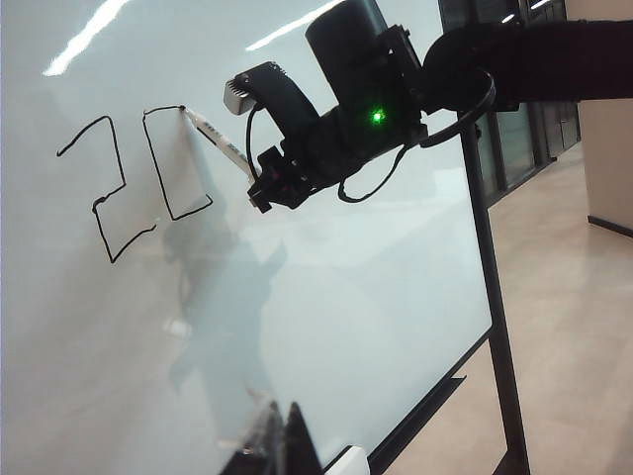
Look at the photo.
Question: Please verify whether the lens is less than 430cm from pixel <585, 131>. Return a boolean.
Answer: True

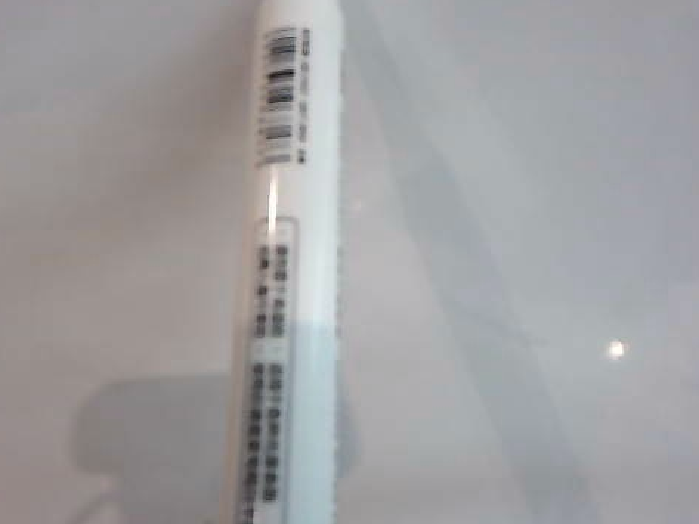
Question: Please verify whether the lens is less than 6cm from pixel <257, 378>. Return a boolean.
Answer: False

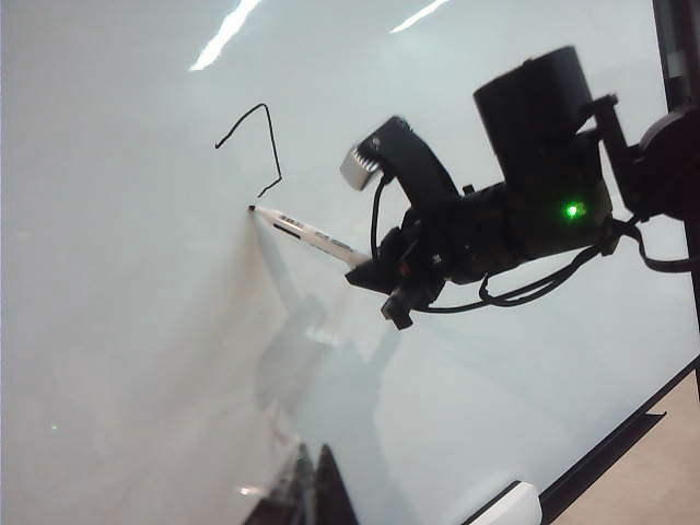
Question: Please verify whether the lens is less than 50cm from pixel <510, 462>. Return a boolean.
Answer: False

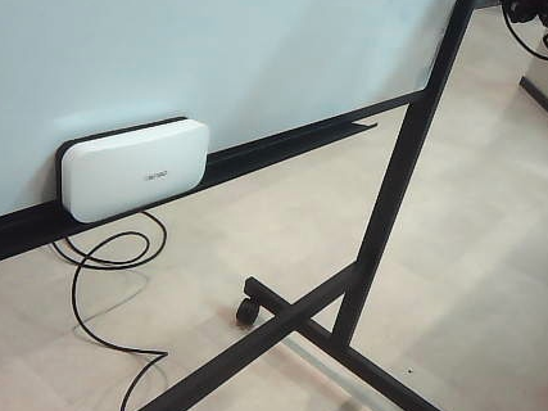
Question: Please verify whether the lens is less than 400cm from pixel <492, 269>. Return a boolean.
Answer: True

